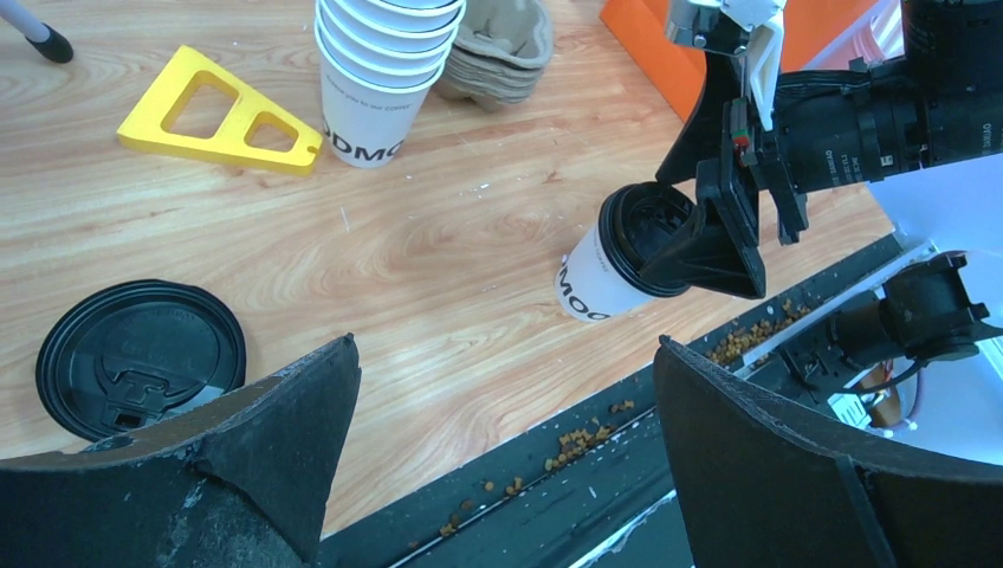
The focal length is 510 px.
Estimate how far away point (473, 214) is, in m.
0.459
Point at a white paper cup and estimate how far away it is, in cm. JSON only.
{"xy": [596, 295], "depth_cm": 40.2}
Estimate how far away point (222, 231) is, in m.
0.371
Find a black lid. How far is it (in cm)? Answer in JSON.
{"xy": [141, 355], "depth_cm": 28.1}
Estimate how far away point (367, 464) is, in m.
0.349
